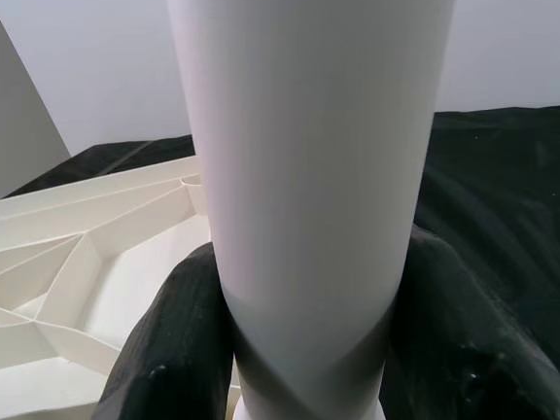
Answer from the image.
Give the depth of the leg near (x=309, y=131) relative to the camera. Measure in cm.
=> Approx. 5.1 cm.
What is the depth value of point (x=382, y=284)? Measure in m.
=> Approx. 0.064 m.
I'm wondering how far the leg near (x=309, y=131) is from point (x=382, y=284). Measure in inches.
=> Approx. 1.1 in.
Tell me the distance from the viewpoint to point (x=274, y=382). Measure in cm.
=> Approx. 7.2 cm.
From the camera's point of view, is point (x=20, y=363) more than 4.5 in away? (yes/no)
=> Yes.
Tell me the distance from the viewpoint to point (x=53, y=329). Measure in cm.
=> Approx. 26.7 cm.
